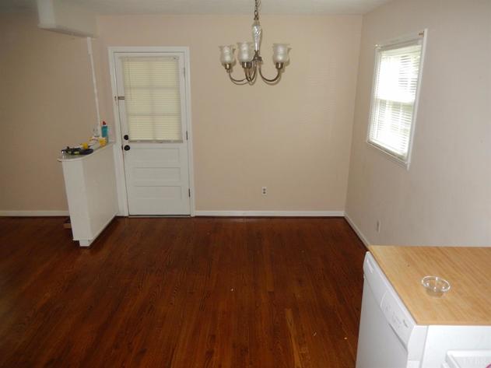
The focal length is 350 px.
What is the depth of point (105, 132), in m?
4.25
